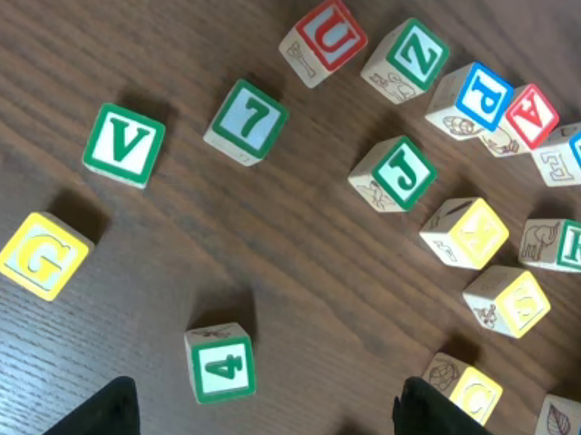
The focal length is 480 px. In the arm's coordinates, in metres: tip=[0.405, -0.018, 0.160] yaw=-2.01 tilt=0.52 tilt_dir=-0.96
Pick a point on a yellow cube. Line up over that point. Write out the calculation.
Yellow cube: at (40, 259)
Going straight down, the gripper lands at: (175, 296)
Error right in the picture ≈ -0.062 m
Error up in the picture ≈ 0.022 m
Picture right, in the arm's axes = (cos(yaw), sin(yaw)) = (cos(-2.01), sin(-2.01)) = (-0.425, -0.905)
Picture up, in the arm's axes = (-sin(yaw), cos(yaw)) = (0.905, -0.425)
Move = error right × picture right + error up × picture up = -0.062 × (-0.425, -0.905) + 0.022 × (0.905, -0.425) = (0.046, 0.047) m
New position = tip + move = (0.405, -0.018) + (0.046, 0.047) = (0.451, 0.029) m
Distance to move = √(0.046² + 0.047²) = 0.066 m
Lined up before the move (within 0.02 m)? 0.066 ≥ 0.02, so no
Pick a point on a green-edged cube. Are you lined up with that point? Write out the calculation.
Green-edged cube: at (128, 134)
Going straight down, the gripper lands at: (175, 296)
Error right in the picture ≈ -0.024 m
Error up in the picture ≈ 0.078 m
Picture right, in the arm's axes = (cos(yaw), sin(yaw)) = (cos(-2.01), sin(-2.01)) = (-0.425, -0.905)
Picture up, in the arm's axes = (-sin(yaw), cos(yaw)) = (0.905, -0.425)
Move = error right × picture right + error up × picture up = -0.024 × (-0.425, -0.905) + 0.078 × (0.905, -0.425) = (0.081, -0.011) m
New position = tip + move = (0.405, -0.018) + (0.081, -0.011) = (0.486, -0.029) m
Distance to move = √(0.081² + (-0.011)²) = 0.082 m
Lined up (within 0.02 m)? 0.082 ≥ 0.02, so no
